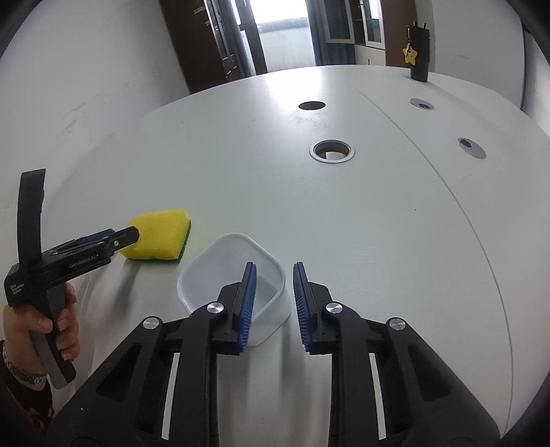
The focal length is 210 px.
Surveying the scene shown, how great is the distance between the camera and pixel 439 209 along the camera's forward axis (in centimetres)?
18.6

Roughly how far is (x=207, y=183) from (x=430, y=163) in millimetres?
329

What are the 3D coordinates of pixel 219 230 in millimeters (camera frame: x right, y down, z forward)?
(-61, 14, 232)

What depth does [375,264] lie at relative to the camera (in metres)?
0.169

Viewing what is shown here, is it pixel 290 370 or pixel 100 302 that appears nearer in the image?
pixel 290 370

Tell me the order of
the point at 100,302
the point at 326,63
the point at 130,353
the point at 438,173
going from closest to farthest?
the point at 130,353
the point at 100,302
the point at 438,173
the point at 326,63

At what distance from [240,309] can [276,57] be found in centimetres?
347.6

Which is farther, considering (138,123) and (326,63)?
(326,63)

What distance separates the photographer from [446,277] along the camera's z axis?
14.0 centimetres

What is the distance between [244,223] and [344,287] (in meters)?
0.126

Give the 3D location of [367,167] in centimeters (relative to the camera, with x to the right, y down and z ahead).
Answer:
(12.4, -6.7, 25.2)

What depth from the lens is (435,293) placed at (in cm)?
13.5

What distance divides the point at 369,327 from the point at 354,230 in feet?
0.443

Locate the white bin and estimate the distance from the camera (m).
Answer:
(220,271), 0.141 m

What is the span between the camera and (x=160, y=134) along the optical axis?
1.715ft

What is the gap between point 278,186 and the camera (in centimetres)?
26.0

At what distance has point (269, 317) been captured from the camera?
0.407 feet

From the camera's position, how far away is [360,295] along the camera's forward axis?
0.155m
